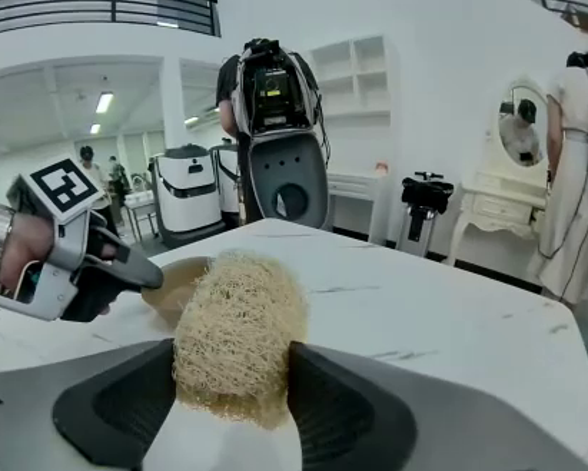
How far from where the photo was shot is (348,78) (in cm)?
172.5

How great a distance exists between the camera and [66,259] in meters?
0.117

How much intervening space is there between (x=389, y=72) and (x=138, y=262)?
6.986 feet

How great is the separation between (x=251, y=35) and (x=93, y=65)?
204.8 centimetres

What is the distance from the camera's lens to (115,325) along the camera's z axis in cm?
20.7

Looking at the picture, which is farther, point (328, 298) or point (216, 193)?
point (216, 193)

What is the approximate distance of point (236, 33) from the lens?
231.4cm

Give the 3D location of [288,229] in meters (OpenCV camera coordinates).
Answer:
(-0.014, -0.014, 0.545)

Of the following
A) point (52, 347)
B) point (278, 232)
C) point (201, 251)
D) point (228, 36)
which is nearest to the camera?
point (52, 347)

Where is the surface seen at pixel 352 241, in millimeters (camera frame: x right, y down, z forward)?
(127, 12, 479)

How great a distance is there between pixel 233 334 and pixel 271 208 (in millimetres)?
882

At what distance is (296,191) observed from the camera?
974mm

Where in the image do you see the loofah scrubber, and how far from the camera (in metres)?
[238,334], 0.086 metres

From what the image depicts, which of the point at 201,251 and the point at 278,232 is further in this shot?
the point at 278,232

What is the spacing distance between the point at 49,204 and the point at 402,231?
1932 mm

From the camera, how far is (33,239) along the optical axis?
0.313 feet

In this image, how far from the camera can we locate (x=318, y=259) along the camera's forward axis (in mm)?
402

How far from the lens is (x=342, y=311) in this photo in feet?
0.903
